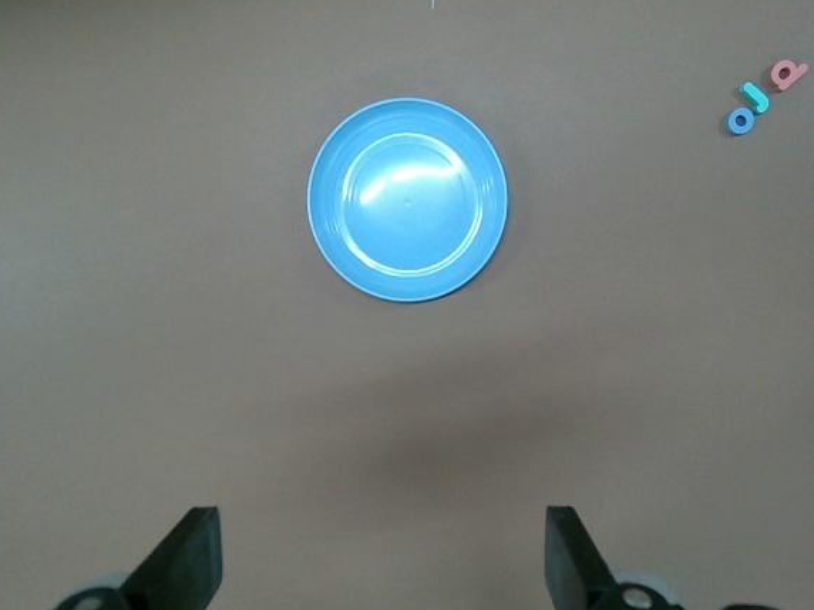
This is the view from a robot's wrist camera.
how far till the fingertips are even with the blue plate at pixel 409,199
16 in
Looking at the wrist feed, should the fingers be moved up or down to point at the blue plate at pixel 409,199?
up
